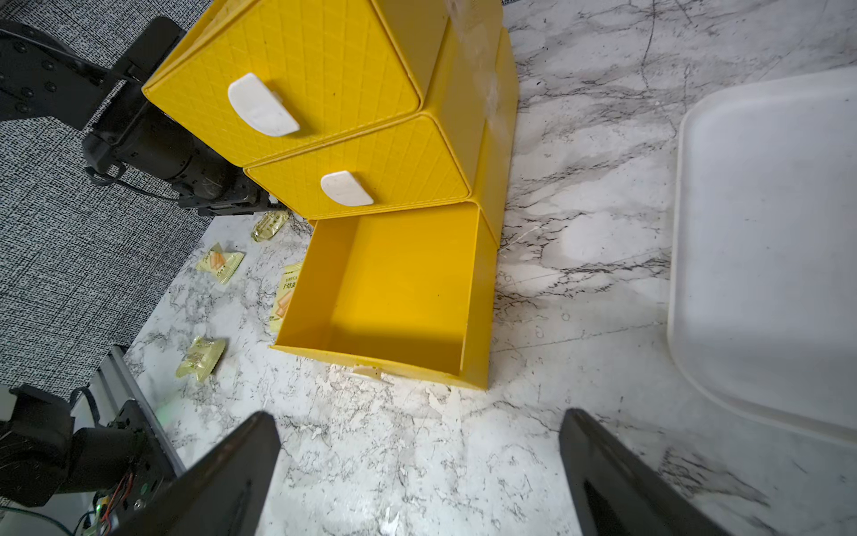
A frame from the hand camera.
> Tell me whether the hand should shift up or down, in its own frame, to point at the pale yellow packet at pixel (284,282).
Move down.
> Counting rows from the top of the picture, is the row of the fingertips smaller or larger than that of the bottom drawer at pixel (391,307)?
The row number is larger for the fingertips.
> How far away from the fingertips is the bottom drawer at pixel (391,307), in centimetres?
I'd put it at 21.6 cm.
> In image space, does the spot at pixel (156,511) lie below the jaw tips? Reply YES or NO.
YES.
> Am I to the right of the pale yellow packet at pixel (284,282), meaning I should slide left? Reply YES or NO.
YES
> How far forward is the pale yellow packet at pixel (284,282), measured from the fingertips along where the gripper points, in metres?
That'd be 0.298 m.
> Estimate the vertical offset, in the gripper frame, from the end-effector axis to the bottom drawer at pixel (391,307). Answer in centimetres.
Shift 9.1 cm down.
